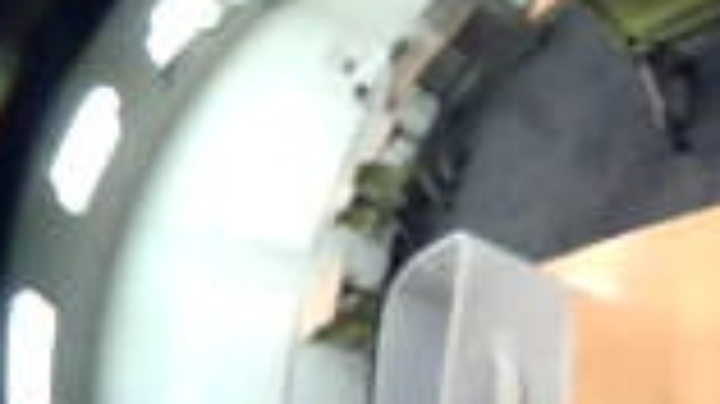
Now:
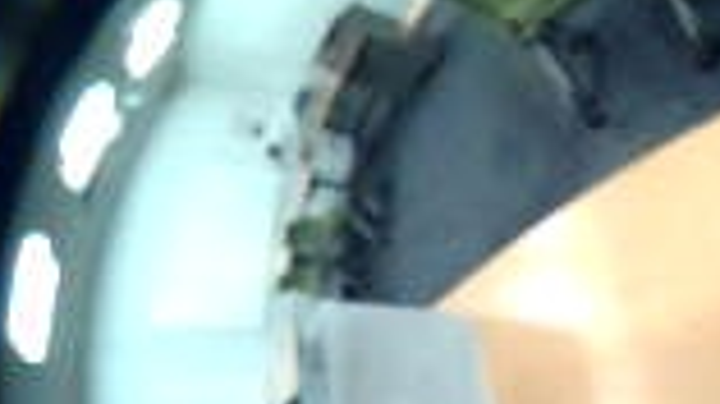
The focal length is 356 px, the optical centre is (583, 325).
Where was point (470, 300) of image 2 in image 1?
[567, 271]
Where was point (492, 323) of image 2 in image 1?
[586, 296]
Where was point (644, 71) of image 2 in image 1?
out of view
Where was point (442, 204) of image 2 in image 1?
[513, 184]
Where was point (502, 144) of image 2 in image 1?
[585, 144]
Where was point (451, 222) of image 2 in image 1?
[518, 204]
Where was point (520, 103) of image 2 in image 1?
[612, 110]
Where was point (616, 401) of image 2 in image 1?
[689, 377]
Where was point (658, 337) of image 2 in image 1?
out of view
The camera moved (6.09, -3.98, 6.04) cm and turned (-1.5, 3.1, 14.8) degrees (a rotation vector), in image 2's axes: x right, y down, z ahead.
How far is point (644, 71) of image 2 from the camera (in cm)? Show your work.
Same point in image 1: out of view, so can't triangulate
Depth ≈ 95.1 cm
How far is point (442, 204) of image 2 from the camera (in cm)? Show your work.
Same point in image 1: (513, 184)
Lens distortion: too large to triangulate
Depth ≈ 154.2 cm
